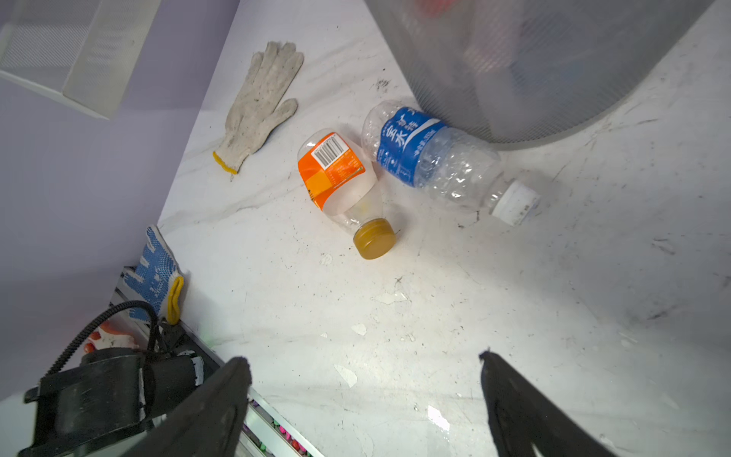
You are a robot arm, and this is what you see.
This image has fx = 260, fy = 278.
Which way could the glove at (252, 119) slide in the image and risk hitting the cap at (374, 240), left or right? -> right
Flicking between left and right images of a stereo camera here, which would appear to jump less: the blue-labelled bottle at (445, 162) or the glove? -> the glove
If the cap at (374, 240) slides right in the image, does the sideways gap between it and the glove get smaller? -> no
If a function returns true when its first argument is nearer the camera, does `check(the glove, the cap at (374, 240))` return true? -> no
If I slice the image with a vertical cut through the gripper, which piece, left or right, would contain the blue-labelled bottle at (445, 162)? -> right
